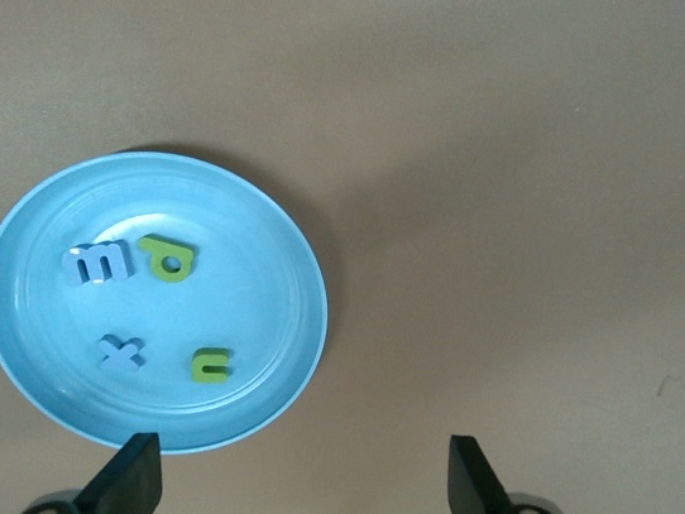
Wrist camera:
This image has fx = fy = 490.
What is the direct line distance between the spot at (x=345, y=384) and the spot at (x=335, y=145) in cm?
From the spot at (x=345, y=384) to the spot at (x=335, y=145) it is 17.0 cm.
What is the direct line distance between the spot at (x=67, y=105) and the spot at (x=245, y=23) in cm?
From the spot at (x=67, y=105) to the spot at (x=245, y=23) it is 10.9 cm.
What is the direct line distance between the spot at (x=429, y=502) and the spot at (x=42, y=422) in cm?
From the spot at (x=429, y=502) to the spot at (x=42, y=422) it is 30.7 cm.
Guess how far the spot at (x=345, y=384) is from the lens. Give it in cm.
The spot at (x=345, y=384) appears at a camera distance of 35.6 cm.
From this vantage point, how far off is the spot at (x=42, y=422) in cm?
Measured from the camera, the spot at (x=42, y=422) is 32.8 cm away.
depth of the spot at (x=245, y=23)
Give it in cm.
Along the camera's viewing axis, the spot at (x=245, y=23) is 27.2 cm out.
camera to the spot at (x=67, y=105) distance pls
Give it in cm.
The distance between the lens and the spot at (x=67, y=105) is 27.1 cm.
